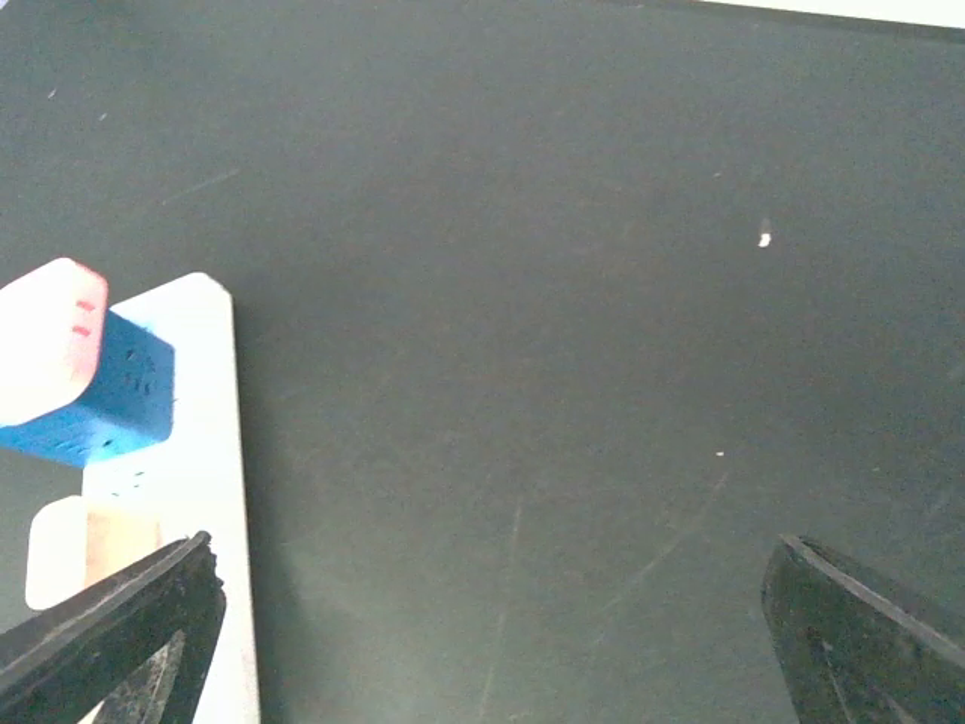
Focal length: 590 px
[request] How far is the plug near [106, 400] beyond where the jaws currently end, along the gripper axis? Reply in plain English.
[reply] Looking down the gripper's axis, the fingertips are behind the plug near [106, 400] by 0.162 metres.
